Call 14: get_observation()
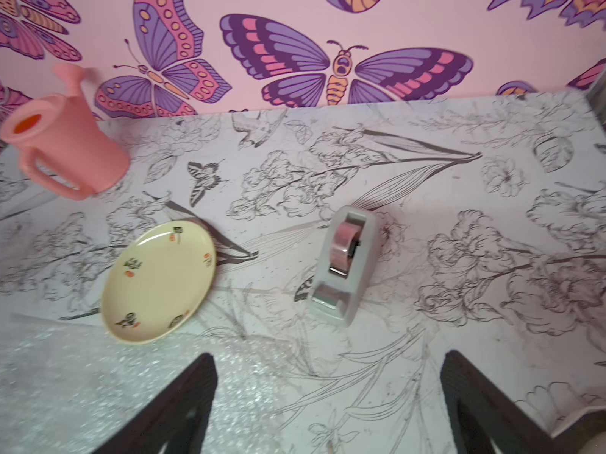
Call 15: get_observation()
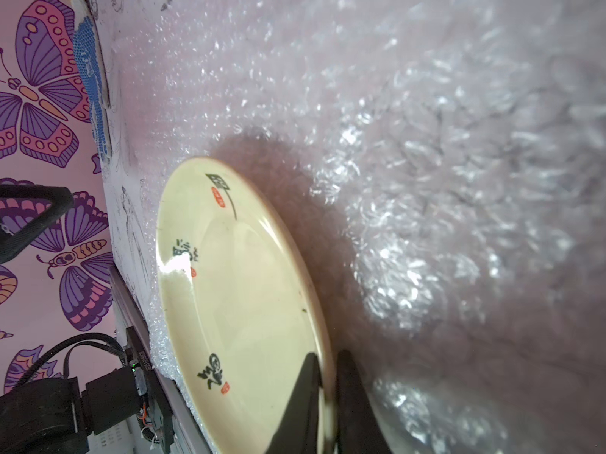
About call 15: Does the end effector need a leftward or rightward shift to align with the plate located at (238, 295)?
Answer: left
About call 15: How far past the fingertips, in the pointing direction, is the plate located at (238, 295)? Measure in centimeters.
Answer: 4.8cm
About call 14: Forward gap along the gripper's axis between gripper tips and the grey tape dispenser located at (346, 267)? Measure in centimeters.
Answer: 15.8cm
